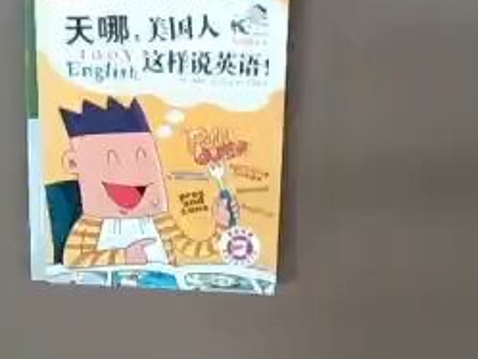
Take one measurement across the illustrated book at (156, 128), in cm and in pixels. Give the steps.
Actual size ≈ 18.6 cm
Opposite edges: (28, 124), (285, 133)
Size in the image = √((285 - 28)² + (133 - 124)²) = 257 px
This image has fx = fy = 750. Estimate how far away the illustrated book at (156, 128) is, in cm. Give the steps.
Depth = focal length × actual size / size in the image = 750 × 18.6 / 257 = 54.3 cm
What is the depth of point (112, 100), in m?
0.529
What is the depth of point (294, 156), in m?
0.564
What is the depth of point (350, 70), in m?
0.548
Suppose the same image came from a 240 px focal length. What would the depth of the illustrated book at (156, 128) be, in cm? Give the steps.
Depth = focal length × actual size / size in the image = 240 × 18.6 / 257 = 17.4 cm
